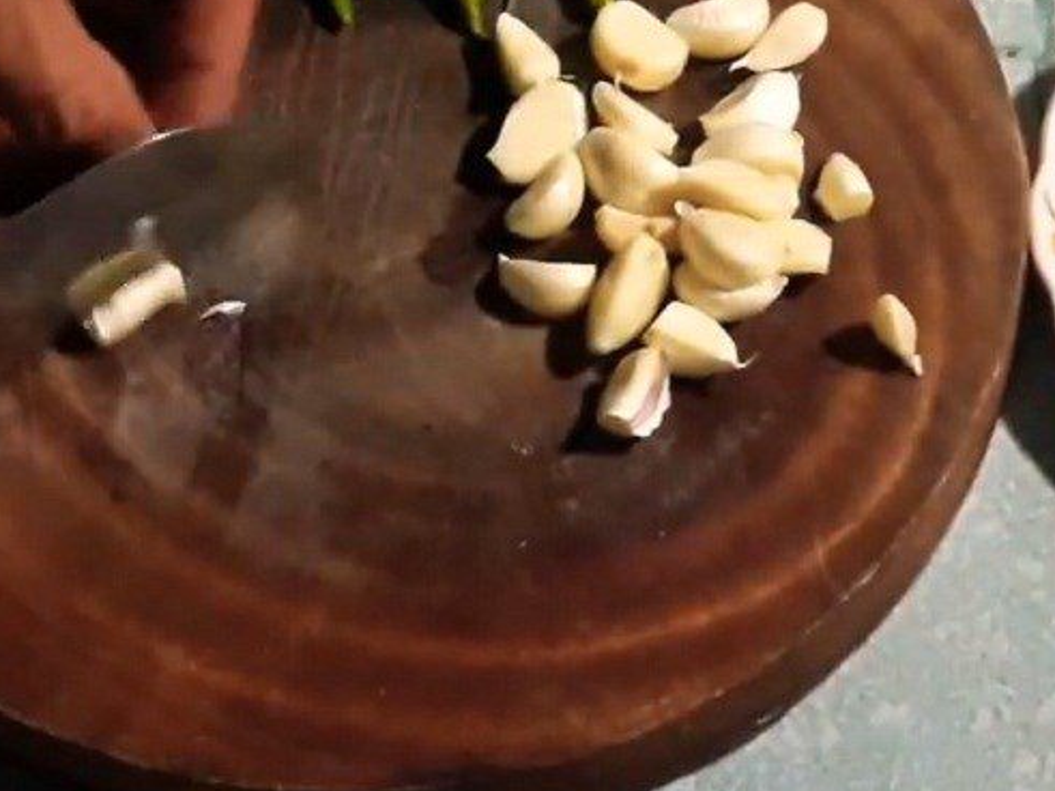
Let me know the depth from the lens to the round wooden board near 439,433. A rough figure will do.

That's 76 centimeters.

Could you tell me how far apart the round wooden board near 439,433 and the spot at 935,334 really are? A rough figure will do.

The distance is about 13 centimeters.

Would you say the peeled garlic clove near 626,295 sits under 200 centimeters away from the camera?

Yes

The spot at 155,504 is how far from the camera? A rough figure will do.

I'd estimate 74 centimeters.

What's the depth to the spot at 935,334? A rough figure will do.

It's roughly 78 centimeters from the lens.

